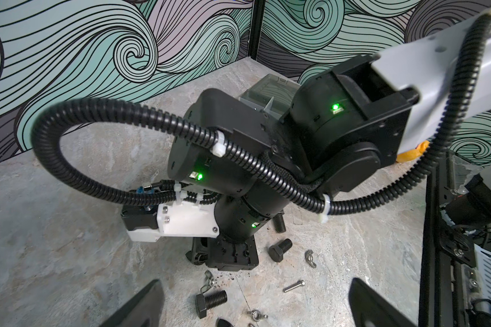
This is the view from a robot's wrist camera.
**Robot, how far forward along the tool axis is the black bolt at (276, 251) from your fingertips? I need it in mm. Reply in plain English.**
Along where the gripper points, the separation between its tips and the black bolt at (276, 251) is 160 mm.

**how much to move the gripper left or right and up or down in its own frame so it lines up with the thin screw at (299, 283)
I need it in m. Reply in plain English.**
Aligning the claw with the thin screw at (299, 283) in the gripper's frame takes 0.067 m right and 0.192 m down.

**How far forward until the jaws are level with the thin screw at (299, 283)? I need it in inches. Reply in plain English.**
Only counting the approach direction, the thin screw at (299, 283) is forward of the fingertip plane by 5.4 in.

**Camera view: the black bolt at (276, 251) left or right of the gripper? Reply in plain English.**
Measured against the claw, the black bolt at (276, 251) lies right.

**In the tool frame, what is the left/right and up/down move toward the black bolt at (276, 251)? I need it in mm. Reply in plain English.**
To line the gripper up with the black bolt at (276, 251) in its own frame, it should move 31 mm right and 152 mm down.

